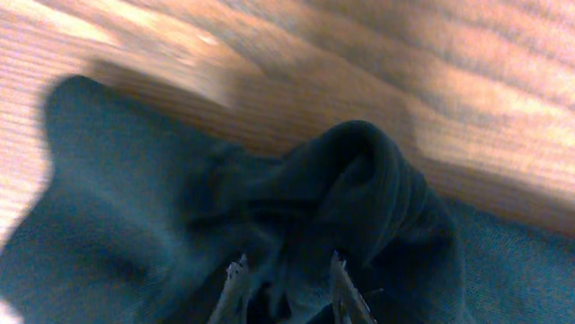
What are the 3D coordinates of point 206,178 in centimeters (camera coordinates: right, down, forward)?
(-3.5, 0.7, 12.2)

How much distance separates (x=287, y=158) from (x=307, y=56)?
4.3 centimetres

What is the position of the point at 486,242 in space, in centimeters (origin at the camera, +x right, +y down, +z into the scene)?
(8.7, 3.5, 12.8)

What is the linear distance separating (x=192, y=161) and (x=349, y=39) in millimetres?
82

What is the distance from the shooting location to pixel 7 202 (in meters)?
0.128

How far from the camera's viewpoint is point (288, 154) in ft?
0.410

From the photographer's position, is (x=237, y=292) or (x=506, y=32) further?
(x=506, y=32)

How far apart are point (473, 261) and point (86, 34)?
0.190m

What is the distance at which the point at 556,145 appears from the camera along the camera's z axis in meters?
0.125

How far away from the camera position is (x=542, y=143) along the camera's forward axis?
0.411 ft

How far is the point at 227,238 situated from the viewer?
0.400ft

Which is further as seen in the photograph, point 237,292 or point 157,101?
point 157,101

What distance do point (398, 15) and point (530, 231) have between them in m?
0.111

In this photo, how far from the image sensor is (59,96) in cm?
11.9

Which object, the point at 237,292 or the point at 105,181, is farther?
the point at 105,181

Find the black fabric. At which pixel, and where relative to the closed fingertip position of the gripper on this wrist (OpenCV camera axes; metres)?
(359, 180), offset (0.028, -0.027, 0.019)

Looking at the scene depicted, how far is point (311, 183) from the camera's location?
11.8cm

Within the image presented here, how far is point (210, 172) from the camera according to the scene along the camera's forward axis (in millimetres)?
122
